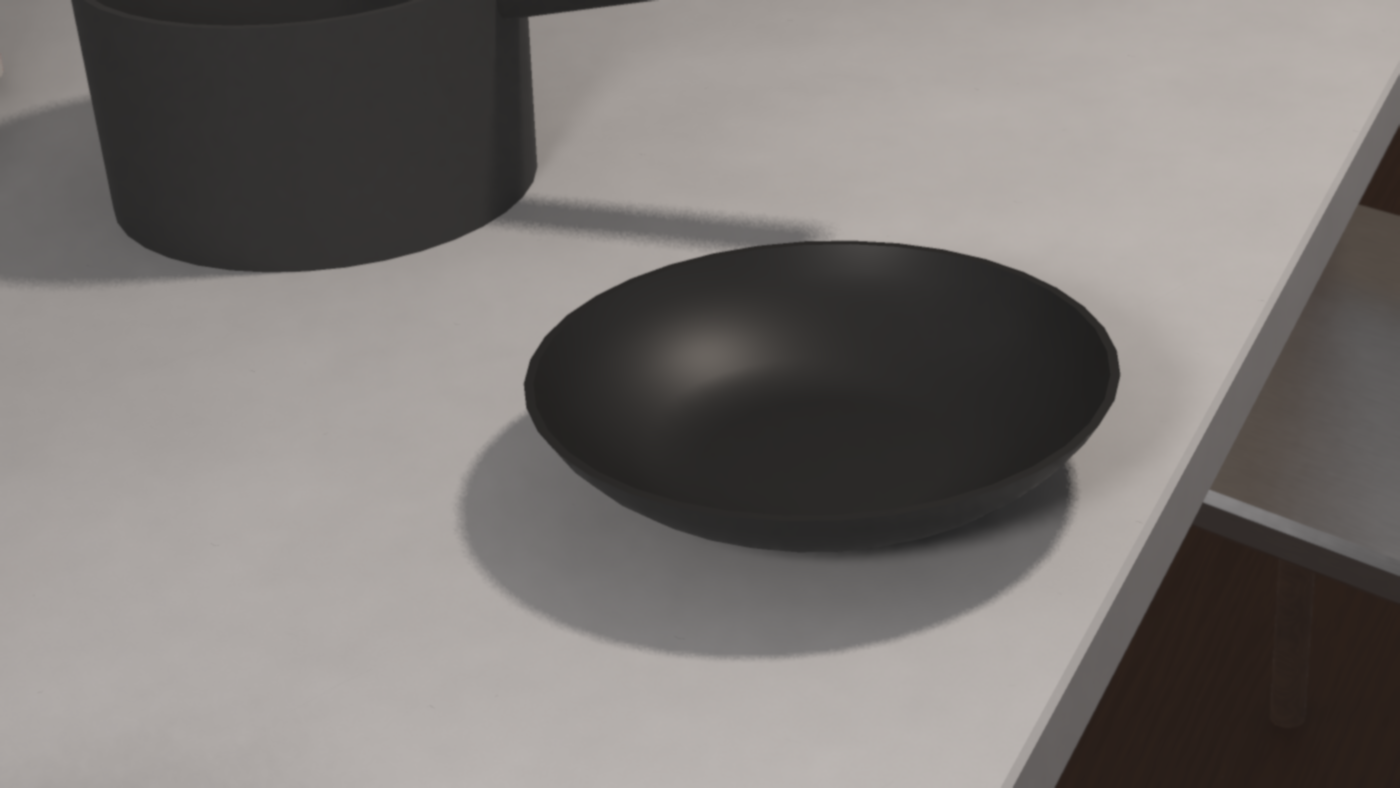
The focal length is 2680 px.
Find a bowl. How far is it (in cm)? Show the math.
Position in the image: (822, 392)
Opposite edges: (526, 403), (1116, 389)
Size in pixels = sqrt((1116 - 526)^2 + (403 - 389)^2) = 590 px
Actual size ≈ 17.5 cm
Depth = focal length * actual size / size in pixels = 2680 * 17.5 / 590 = 79.5 cm
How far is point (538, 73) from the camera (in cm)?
113.3
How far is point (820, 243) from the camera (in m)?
0.885
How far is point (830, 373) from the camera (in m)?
0.869
